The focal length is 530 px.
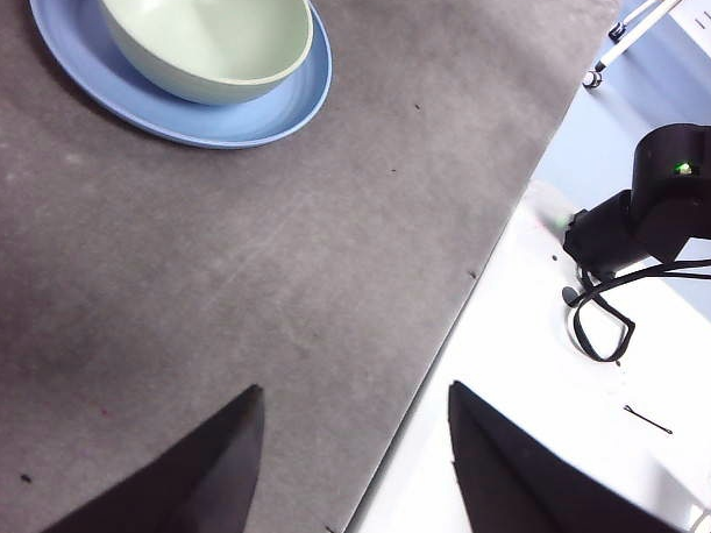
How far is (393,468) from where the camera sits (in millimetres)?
335

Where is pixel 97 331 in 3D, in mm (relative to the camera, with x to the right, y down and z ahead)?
(-140, 35, 288)

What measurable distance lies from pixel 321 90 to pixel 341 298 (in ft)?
0.54

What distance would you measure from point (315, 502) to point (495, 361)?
175 mm

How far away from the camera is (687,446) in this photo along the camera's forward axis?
1.531 feet

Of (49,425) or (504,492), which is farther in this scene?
(49,425)

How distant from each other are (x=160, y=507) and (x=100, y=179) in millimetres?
291

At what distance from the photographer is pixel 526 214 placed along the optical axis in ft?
1.60

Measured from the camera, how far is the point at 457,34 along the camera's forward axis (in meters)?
0.55

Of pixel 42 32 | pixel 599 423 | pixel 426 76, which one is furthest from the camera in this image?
pixel 426 76

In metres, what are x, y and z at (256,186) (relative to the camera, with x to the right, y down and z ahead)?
(-0.069, -0.056, 0.371)

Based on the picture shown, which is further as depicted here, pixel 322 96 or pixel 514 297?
pixel 514 297

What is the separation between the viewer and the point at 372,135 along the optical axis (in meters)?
0.44

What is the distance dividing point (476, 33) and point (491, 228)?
0.788ft

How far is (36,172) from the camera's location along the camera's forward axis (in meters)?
0.31

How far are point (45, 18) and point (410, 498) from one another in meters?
0.37

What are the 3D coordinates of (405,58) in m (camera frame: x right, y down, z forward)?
(0.047, -0.194, 0.497)

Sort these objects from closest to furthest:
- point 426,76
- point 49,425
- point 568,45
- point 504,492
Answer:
point 504,492 < point 49,425 < point 426,76 < point 568,45

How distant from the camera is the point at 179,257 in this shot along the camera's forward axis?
325 millimetres

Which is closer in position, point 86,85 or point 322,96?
point 86,85

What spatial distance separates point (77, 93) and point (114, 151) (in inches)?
1.79

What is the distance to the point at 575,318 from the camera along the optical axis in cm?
46.0

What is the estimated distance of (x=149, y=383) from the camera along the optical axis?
0.950 ft
